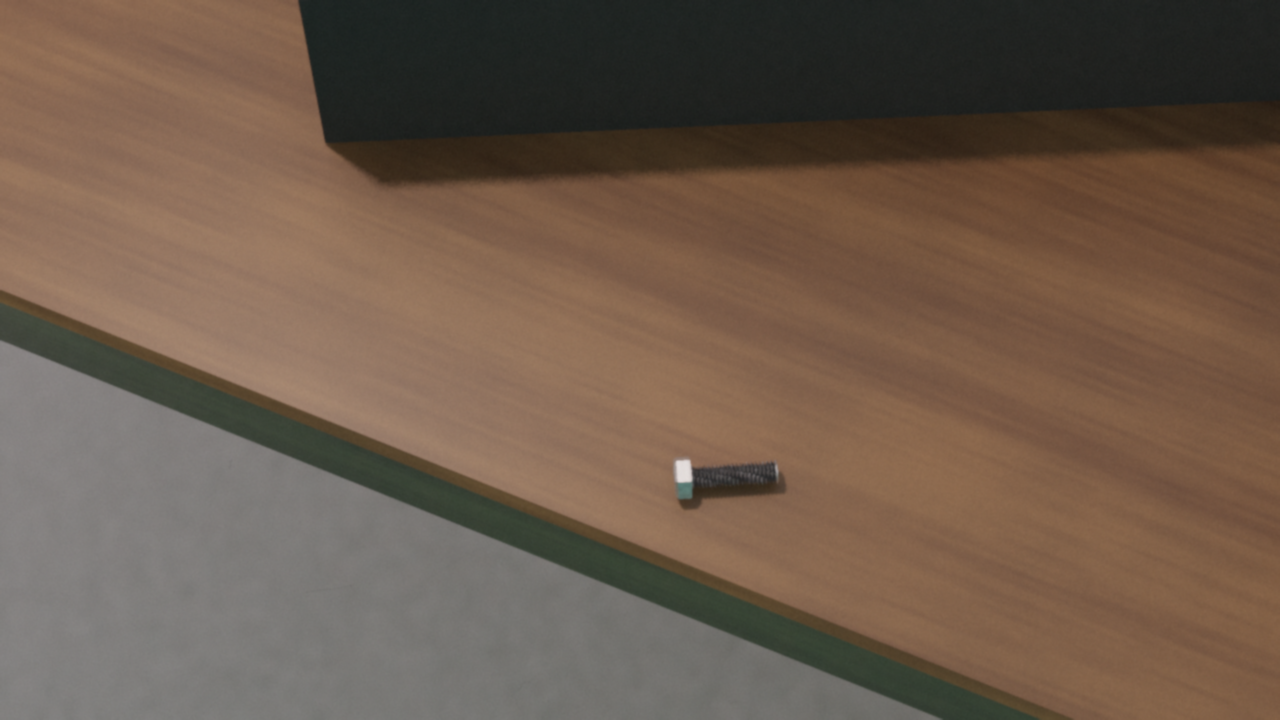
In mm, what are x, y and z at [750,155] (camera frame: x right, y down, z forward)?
(23, -43, 769)

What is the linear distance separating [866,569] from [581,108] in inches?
4.48

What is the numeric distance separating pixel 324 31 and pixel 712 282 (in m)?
0.099

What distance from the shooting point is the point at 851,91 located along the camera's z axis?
0.758 m

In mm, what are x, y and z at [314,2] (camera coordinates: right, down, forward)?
(-63, -70, 708)

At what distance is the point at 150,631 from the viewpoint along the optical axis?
1362 millimetres

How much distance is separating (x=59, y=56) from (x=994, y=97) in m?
0.199

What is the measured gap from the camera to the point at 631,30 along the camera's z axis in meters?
0.726

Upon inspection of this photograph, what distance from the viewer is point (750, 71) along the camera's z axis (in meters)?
0.747

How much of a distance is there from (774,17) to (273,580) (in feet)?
2.242

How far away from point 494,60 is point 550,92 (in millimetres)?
19

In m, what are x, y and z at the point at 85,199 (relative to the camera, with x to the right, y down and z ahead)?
(-0.117, -0.034, 0.765)

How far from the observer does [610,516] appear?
739mm

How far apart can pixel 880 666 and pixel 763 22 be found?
132 millimetres

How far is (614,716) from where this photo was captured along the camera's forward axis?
1351mm

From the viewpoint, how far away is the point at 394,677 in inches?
53.39

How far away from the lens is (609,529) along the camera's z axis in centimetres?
73.8

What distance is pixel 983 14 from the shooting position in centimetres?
72.8
